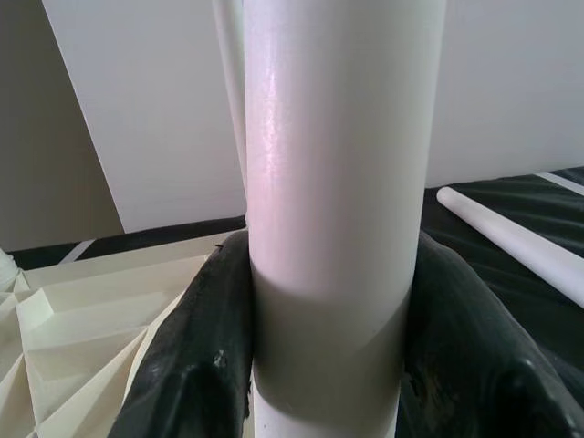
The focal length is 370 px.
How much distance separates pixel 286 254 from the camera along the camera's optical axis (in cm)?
6.5

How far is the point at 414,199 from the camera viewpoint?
0.216 feet

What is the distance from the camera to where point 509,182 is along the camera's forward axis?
1.781 feet

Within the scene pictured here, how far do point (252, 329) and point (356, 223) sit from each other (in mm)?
30

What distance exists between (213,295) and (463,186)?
1.847ft

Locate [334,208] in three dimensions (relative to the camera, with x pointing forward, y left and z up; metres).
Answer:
(0.061, -0.007, 0.001)

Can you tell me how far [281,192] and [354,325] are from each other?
0.027m

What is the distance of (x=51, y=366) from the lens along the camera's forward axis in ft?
0.934

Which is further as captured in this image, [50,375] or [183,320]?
[50,375]

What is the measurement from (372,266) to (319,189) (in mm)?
16

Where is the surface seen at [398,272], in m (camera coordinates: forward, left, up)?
(0.066, -0.019, -0.011)

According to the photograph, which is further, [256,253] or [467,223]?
[467,223]

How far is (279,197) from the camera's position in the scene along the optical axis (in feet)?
0.212

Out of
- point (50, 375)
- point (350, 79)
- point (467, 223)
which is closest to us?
point (350, 79)

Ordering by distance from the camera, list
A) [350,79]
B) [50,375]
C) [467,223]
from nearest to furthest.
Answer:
[350,79] < [50,375] < [467,223]

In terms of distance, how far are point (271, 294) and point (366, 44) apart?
4.6cm

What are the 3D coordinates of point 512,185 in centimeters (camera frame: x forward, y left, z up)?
(53.3, -32.1, 4.0)

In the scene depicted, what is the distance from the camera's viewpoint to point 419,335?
0.224 feet

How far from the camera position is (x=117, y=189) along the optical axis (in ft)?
1.982

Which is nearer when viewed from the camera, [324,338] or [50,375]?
[324,338]

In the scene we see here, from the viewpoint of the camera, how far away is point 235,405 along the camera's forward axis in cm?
6.0

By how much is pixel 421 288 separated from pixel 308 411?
0.108 ft

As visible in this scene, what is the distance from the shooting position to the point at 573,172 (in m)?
0.540
